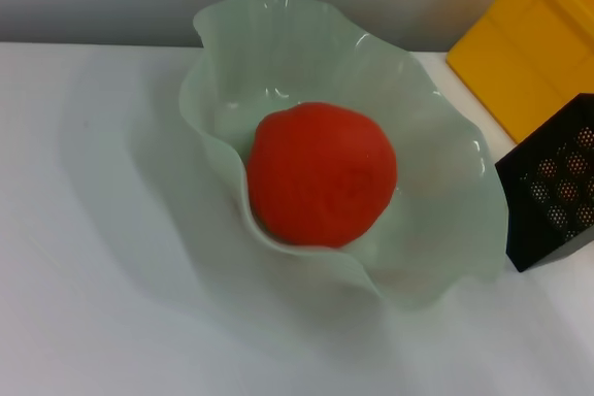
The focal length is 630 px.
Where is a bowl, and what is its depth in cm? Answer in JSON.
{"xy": [278, 51], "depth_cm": 41.1}
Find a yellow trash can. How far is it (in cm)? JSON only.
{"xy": [524, 58], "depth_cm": 53.5}
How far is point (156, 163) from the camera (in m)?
0.341
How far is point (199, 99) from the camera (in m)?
0.326
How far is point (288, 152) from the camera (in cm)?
32.5
